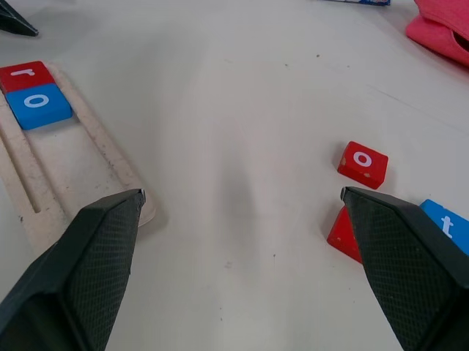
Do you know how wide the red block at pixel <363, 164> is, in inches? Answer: 1.2
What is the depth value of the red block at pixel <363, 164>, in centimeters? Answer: 20.4
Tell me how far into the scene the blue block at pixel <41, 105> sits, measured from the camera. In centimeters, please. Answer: 19.4
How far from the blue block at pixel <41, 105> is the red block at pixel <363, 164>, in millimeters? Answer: 225
